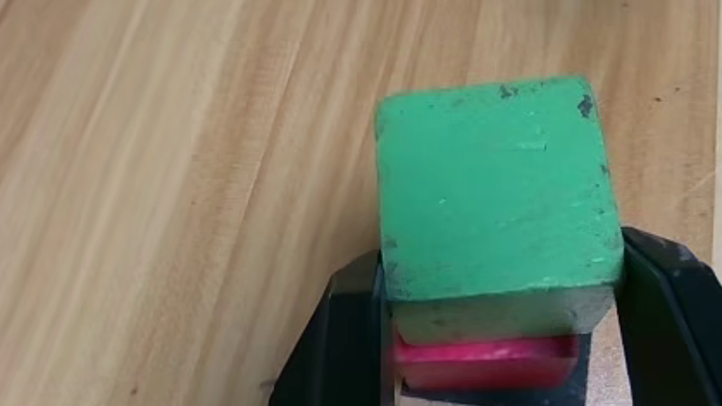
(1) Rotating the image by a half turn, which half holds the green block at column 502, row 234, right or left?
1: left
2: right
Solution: 1
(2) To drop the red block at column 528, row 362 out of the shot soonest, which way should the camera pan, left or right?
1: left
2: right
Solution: 1
